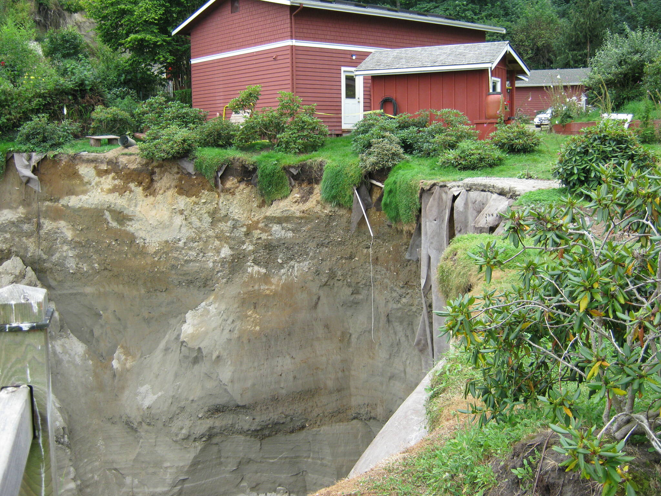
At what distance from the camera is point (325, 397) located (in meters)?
13.2

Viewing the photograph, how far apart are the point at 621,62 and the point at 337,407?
14147 mm

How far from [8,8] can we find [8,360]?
2730cm

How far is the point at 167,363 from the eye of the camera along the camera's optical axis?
1354 centimetres

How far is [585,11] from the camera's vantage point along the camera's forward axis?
3108 centimetres

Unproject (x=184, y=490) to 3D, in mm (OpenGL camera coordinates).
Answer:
(-3459, -5739, -12750)

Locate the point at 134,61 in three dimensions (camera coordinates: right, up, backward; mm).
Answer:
(-7438, 7059, -20469)

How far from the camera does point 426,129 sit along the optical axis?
43.7 feet

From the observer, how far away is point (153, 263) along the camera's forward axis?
46.8ft

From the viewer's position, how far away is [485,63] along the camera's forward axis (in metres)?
14.2

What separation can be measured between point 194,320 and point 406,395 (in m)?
5.54

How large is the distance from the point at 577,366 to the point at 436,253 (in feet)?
22.1

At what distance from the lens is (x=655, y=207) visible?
2.92m

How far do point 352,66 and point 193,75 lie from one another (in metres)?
6.30

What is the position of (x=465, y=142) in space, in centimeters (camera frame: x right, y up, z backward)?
(300, 234, -1196)

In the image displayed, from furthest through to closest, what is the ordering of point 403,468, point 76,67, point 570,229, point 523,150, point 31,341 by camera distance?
point 76,67, point 523,150, point 403,468, point 570,229, point 31,341

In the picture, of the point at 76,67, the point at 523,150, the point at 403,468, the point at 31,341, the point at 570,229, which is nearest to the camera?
the point at 31,341

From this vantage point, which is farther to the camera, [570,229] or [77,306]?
[77,306]

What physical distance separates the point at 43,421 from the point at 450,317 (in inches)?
86.2

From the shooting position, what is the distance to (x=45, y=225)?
48.3 ft

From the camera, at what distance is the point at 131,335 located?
14.3 metres

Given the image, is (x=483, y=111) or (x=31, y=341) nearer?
(x=31, y=341)

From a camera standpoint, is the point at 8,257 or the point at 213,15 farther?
the point at 213,15
